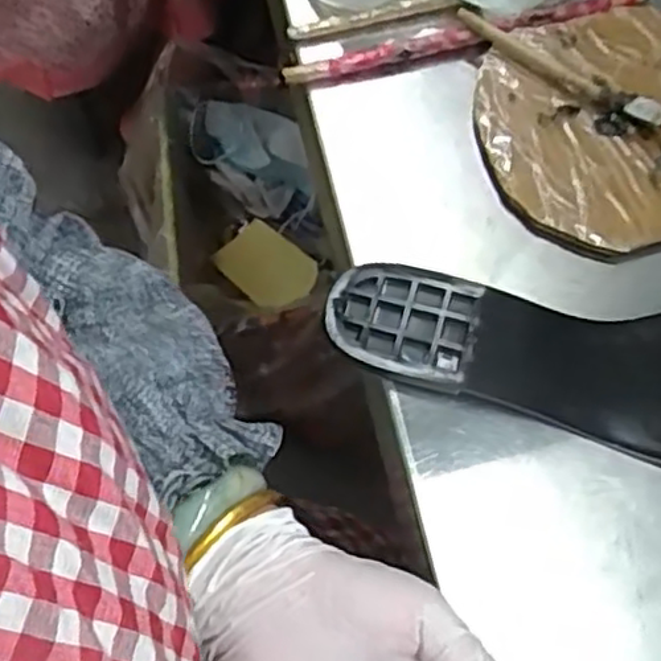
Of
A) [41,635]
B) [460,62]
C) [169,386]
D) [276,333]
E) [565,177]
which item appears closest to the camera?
[41,635]

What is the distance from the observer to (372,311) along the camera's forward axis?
389 millimetres

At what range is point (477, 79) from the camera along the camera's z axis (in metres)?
0.46

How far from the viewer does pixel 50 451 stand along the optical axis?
20.5 centimetres

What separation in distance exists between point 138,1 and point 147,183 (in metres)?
0.26

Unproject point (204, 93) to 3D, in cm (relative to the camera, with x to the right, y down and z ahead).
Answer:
(-13.7, -25.5, 91.0)

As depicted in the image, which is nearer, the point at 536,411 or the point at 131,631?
the point at 131,631

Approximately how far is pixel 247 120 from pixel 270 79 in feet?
0.17

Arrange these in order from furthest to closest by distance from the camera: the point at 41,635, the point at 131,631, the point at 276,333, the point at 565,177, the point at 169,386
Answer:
the point at 276,333
the point at 565,177
the point at 169,386
the point at 131,631
the point at 41,635

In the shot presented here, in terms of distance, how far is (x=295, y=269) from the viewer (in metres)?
0.88

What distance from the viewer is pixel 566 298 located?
1.319 feet

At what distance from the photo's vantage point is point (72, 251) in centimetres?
34.3

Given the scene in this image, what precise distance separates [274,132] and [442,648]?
2.437 feet

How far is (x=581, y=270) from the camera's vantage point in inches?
16.23

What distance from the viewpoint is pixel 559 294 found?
402 millimetres

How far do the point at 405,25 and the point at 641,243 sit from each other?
18.4 cm

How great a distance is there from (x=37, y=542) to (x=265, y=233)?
29.01 inches

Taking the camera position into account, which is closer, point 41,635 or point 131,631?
point 41,635

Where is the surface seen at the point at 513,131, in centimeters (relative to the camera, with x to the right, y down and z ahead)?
(9.6, -10.4, 44.2)

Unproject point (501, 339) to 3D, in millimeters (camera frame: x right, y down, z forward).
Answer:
(80, 5, 385)

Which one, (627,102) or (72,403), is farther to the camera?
(627,102)

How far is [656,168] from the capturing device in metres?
0.43

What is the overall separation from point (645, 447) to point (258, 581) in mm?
191
